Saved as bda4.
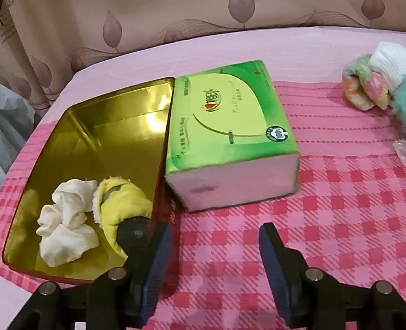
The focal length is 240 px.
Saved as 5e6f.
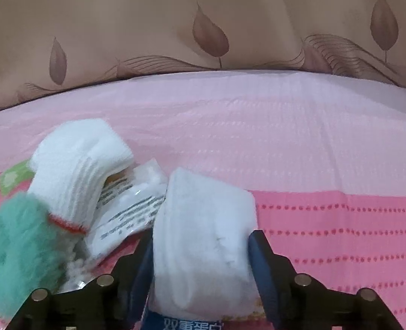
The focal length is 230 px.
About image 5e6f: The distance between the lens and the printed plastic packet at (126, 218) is 145 millimeters.
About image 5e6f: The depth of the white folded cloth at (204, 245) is 107 millimeters.
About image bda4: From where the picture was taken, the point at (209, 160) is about 164 millimeters away.
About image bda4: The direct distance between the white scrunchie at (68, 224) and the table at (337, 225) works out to 232 millimeters.
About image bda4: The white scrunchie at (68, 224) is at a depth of 192 millimeters.
